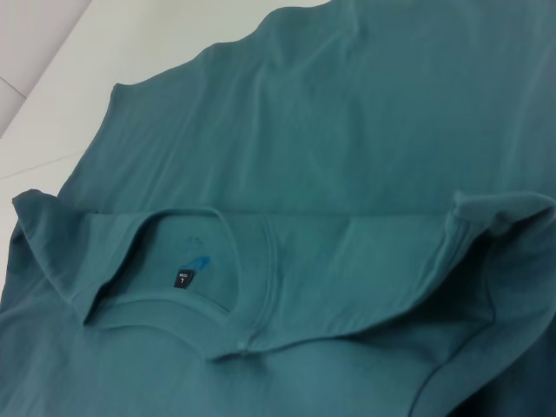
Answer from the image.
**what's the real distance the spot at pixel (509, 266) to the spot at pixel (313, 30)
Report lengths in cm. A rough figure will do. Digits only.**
33

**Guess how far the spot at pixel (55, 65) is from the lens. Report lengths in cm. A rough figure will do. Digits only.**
97

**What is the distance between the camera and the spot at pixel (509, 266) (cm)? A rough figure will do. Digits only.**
21

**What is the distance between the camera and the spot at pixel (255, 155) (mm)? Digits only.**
416

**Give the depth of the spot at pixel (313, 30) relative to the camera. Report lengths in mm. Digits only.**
480

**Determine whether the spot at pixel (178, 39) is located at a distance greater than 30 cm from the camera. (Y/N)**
Y

